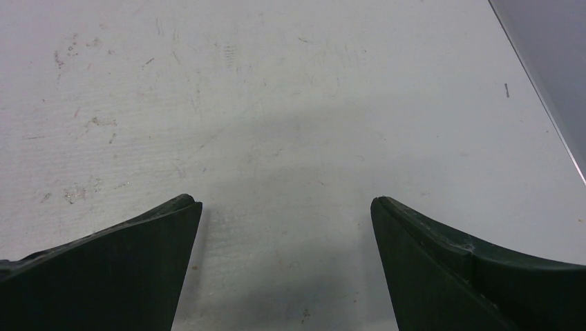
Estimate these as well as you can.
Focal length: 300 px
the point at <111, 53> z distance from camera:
19 cm
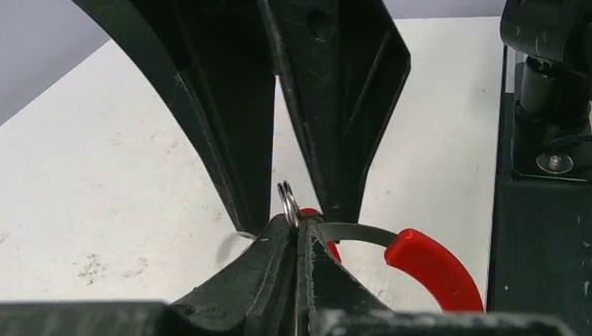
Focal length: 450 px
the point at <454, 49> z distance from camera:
60 cm
